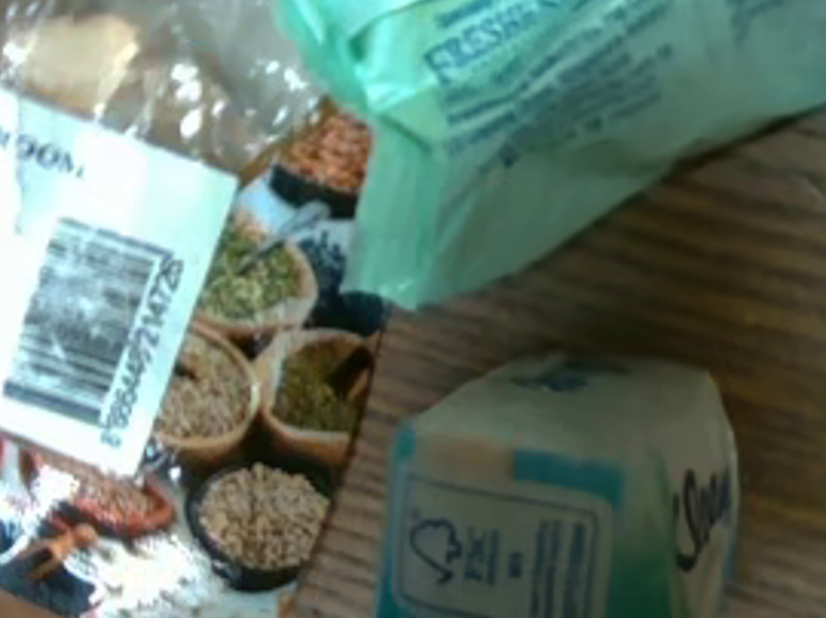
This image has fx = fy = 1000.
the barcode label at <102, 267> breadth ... 12 mm
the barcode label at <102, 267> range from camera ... 114 mm
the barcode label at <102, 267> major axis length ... 23 mm
